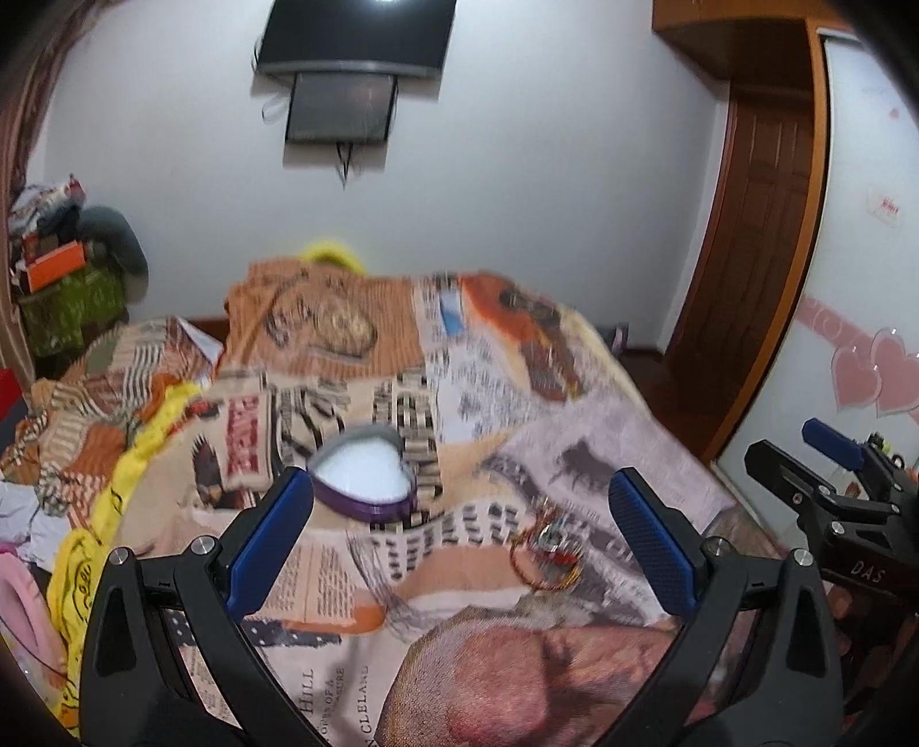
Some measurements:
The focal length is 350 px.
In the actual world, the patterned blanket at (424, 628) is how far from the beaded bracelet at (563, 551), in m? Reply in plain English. Around 0.13 m, point to point.
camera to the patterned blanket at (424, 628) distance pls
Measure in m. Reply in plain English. I'd estimate 0.17 m.
